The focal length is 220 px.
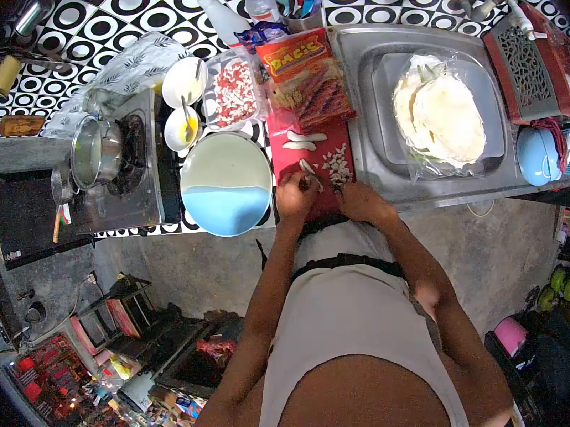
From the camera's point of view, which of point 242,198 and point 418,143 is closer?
point 418,143

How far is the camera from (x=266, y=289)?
394 millimetres

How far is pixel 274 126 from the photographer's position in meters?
0.481

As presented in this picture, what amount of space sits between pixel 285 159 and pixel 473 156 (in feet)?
1.477

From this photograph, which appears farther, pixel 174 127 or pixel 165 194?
pixel 165 194

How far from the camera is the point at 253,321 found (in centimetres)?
36.8

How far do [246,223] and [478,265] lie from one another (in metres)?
1.641

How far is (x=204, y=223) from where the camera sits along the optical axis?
56.8cm

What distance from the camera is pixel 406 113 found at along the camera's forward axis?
372mm

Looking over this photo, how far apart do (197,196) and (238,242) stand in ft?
3.148

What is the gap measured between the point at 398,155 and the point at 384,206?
0.224 meters

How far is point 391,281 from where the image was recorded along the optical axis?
0.332 metres

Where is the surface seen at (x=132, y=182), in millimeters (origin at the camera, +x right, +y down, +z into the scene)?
(-415, -80, 487)

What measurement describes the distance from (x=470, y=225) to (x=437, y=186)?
109.5cm

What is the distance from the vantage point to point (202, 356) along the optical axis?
1.117 meters

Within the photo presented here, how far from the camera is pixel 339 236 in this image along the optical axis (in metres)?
0.421

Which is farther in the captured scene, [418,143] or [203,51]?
[203,51]

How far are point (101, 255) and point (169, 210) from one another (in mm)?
1783

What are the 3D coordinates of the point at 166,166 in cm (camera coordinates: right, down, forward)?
(-34.0, -13.2, 55.5)

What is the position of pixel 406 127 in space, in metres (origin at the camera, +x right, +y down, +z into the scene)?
(0.250, -0.175, 0.375)

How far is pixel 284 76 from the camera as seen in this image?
1.313 feet
